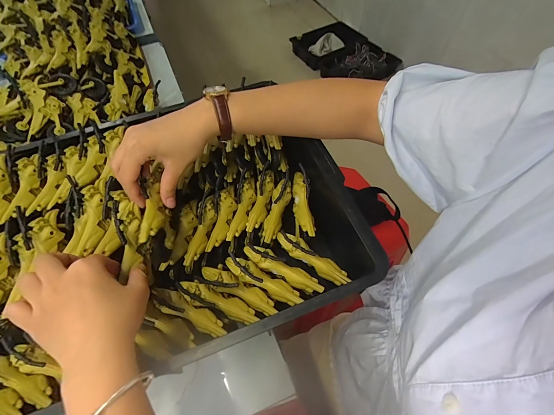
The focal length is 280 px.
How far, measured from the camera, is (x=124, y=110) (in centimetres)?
46.6

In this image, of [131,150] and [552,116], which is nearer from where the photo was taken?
[552,116]

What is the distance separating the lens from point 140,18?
0.715 m

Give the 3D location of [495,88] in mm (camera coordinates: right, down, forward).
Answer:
(166, -90, 213)

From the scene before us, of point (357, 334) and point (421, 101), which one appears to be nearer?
point (421, 101)

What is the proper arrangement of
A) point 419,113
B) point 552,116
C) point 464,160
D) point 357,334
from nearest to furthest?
point 552,116
point 464,160
point 419,113
point 357,334

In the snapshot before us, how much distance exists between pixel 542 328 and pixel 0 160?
21.11 inches

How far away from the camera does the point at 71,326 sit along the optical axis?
20.8 centimetres

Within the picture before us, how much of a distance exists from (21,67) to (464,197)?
0.738 m

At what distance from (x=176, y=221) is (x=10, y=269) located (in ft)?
0.581

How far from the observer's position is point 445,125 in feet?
0.784

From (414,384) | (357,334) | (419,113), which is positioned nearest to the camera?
(414,384)

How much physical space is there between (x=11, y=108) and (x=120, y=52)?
0.251 meters

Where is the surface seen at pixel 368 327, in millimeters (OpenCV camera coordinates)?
(134, 176, 413)

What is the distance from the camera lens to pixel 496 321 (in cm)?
18.2

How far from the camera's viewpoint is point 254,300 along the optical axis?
320 millimetres

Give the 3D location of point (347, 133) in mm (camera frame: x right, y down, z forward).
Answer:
(85, -90, 340)

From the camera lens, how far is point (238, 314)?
1.017ft

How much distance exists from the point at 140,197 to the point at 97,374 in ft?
0.569

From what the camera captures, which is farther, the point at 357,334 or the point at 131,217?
the point at 357,334

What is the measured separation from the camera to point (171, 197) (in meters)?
0.330

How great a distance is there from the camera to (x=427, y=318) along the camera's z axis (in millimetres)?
228

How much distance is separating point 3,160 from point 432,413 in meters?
0.507
